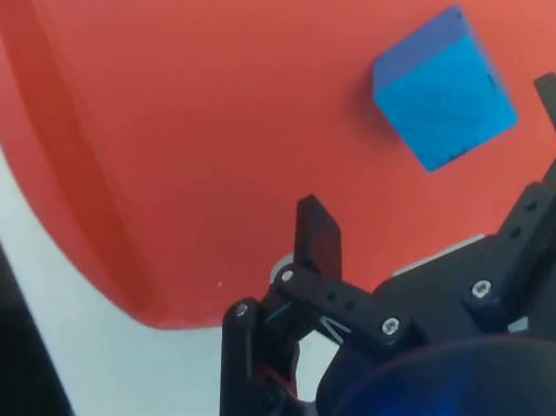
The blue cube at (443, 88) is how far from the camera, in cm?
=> The blue cube at (443, 88) sits about 30.4 cm away.
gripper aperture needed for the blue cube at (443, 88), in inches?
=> Just about 2.0 in.
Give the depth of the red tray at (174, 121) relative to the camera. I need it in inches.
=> Somewhere near 14.7 in.
